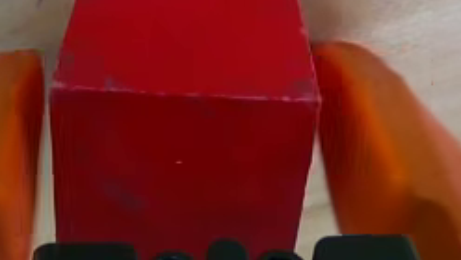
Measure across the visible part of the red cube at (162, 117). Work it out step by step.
Actual span ≈ 4.1 cm
Edges: (51, 117), (318, 117)
Span in pixels = 318 - 51 = 267 px
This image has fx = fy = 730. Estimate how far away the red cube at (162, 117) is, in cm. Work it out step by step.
Depth = focal length · actual span / span in pixels = 730 · 4.1 / 267 = 11.2 cm
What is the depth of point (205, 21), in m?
0.128
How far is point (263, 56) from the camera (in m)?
0.118
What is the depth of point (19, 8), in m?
0.149
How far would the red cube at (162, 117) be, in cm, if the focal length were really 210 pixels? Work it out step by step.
Depth = focal length · actual span / span in pixels = 210 · 4.1 / 267 = 3.2 cm
